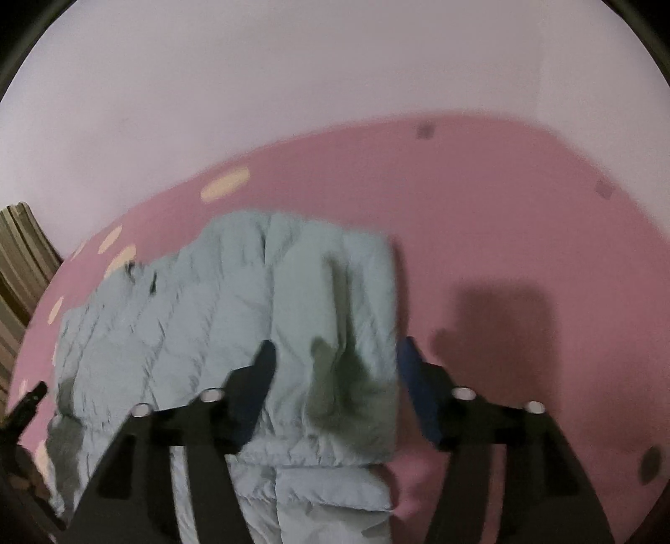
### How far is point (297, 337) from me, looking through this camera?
182 millimetres

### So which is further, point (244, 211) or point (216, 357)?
Point (244, 211)

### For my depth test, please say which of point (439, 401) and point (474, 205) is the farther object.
Point (474, 205)

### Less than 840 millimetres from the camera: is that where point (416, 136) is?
Yes

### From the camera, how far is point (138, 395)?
170 millimetres

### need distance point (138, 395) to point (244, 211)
242 millimetres

